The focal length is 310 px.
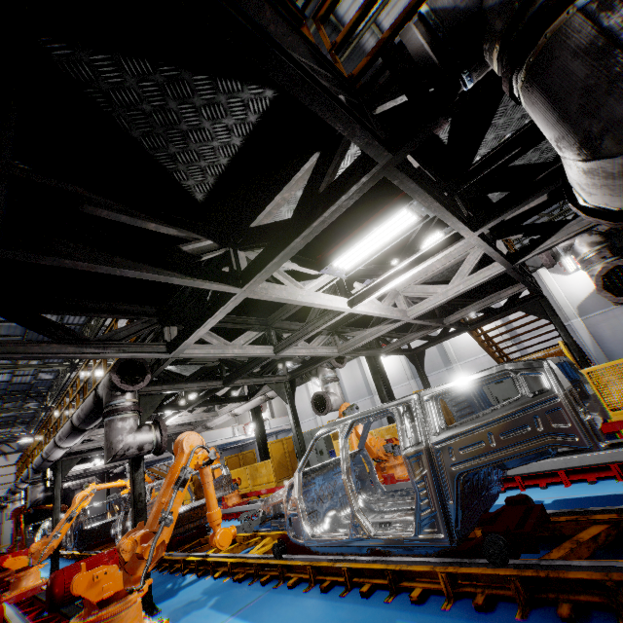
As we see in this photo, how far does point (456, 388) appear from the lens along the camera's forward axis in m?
3.04

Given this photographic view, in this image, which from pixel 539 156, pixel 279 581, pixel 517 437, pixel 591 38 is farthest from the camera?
pixel 279 581

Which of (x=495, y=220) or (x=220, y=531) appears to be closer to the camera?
(x=495, y=220)

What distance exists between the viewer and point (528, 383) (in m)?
2.58

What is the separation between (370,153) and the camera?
7.27 ft

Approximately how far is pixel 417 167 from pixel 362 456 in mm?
4649

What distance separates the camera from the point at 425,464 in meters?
3.04

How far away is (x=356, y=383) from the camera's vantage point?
101 feet

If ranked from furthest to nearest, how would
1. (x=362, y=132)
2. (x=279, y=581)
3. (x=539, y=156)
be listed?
(x=279, y=581) > (x=539, y=156) > (x=362, y=132)

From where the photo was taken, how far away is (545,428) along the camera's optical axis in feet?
7.98

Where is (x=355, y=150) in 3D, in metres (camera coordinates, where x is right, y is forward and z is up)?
(0.45, 3.17, 1.64)

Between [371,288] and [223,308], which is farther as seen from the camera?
[371,288]

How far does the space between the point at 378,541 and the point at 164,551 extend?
2396 mm

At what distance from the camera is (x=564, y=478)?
492cm

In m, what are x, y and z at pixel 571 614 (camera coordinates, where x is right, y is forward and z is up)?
(1.90, 2.28, -2.21)

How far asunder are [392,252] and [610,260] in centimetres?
308

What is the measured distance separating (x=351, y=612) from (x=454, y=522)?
155cm

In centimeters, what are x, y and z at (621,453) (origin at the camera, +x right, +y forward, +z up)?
(447, 449, -204)

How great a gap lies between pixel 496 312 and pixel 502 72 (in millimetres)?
8698

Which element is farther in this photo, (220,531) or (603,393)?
(603,393)

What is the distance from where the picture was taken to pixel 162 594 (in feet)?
18.1

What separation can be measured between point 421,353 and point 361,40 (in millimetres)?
8509

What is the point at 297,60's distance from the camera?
5.62ft
